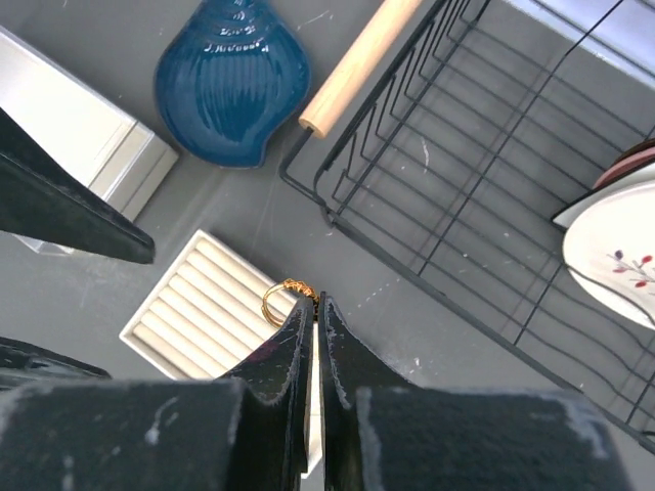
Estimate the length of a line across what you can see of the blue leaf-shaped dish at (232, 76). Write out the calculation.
Real size ≈ 14.5 cm
Edge pixels: (173, 41), (288, 115)
Apparent size = √((288 − 173)² + (115 − 41)²) = 137 px
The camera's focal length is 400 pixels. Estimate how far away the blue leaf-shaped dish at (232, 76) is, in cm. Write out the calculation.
Distance = focal length × real size ÷ apparent size = 400 × 14.5 ÷ 137 = 42.3 cm
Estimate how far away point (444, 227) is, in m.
0.424
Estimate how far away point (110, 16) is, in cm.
44.6
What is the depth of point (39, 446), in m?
0.030
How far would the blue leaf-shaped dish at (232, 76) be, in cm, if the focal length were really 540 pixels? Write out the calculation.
Distance = focal length × real size ÷ apparent size = 540 × 14.5 ÷ 137 = 57.2 cm
